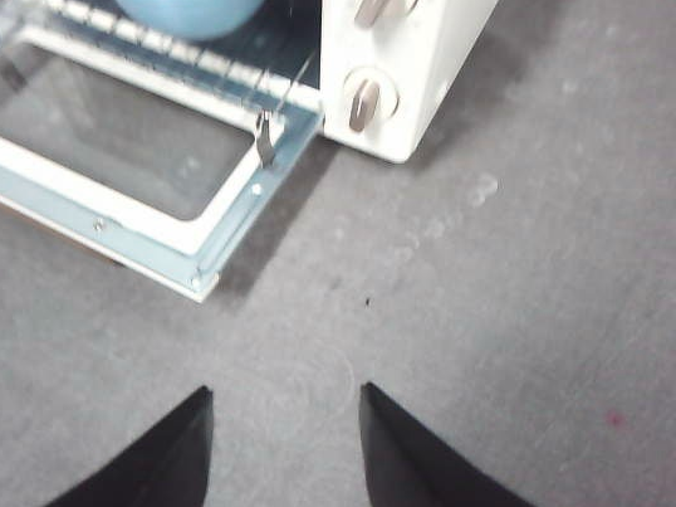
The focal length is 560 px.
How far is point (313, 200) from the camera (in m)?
0.41
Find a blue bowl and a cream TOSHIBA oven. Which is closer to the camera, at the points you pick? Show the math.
Blue bowl: pixel (207, 10), depth ≈ 34.0 cm
Cream TOSHIBA oven: pixel (138, 140), depth ≈ 45.0 cm
Depths: 34.0 < 45.0
Closer: blue bowl
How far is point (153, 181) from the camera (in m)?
0.43
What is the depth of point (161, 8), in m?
0.33
